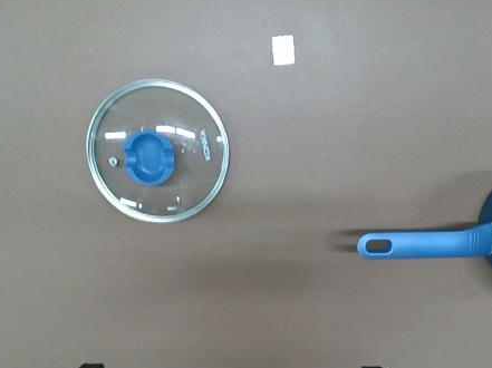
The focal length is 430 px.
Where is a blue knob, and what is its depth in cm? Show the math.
Position in the image: (148, 149)
Edges: (149, 132), (149, 185)
Size in the image = 185 - 132 = 53 px
Actual size ≈ 5.9 cm
Depth = focal length × actual size / size in the image = 430 × 5.9 / 53 = 47.9 cm
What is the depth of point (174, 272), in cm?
56.4
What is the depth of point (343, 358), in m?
0.594
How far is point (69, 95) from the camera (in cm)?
51.4
